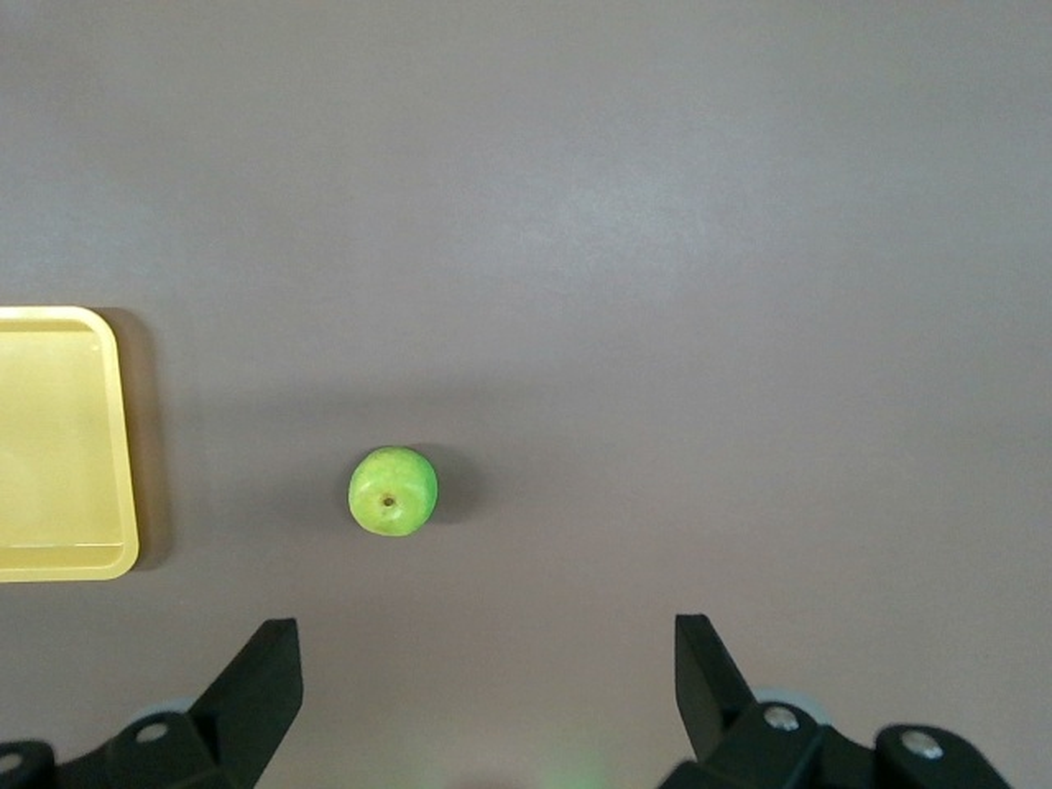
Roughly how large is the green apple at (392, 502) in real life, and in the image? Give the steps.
Real size ~ 7.9 cm
Edge pixels: (392, 447), (392, 535)
Size in the image = 535 - 447 = 88 px
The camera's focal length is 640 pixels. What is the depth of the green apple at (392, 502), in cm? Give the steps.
Distance from the camera = focal length * real size / size in the image = 640 * 7.9 / 88 = 57.5 cm
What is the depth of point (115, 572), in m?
0.613
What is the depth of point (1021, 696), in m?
0.683
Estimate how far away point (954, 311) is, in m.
0.614
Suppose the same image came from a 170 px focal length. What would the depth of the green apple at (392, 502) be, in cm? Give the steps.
Distance from the camera = focal length * real size / size in the image = 170 * 7.9 / 88 = 15.3 cm
